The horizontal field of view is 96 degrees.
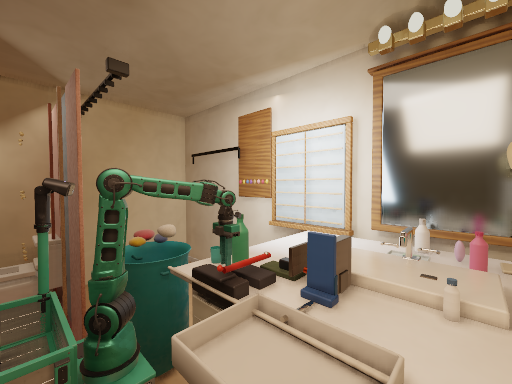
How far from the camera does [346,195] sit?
220.0 centimetres

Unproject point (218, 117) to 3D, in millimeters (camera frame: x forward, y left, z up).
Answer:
(3658, 591, 1173)

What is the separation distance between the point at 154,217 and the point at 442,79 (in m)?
4.042

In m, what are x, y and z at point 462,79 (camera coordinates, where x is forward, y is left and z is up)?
(1.608, -1.429, 0.779)

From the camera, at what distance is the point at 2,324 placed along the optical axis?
2.686 feet

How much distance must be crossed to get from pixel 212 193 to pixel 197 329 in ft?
1.521

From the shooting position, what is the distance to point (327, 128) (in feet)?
7.629

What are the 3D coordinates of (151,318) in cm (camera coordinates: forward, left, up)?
(165.0, 74.2, -89.9)

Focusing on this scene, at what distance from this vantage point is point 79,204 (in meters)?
1.815

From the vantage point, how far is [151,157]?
3917 millimetres

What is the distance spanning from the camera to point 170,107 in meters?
3.783

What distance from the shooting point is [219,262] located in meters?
1.388

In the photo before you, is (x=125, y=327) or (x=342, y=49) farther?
(x=342, y=49)

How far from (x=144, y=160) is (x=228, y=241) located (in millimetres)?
3421

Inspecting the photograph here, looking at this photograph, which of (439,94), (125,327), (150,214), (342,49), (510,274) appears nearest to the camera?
(125,327)

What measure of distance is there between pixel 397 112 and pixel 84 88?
3642 mm

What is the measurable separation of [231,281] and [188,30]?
198.0 cm

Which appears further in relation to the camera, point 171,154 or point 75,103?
point 171,154

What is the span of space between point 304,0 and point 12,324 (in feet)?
7.511

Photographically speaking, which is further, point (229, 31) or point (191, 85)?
point (191, 85)

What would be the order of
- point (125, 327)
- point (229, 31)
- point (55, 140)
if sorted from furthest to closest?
1. point (55, 140)
2. point (229, 31)
3. point (125, 327)

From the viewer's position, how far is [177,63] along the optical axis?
241.3 centimetres

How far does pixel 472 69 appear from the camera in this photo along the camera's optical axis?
1.572 m
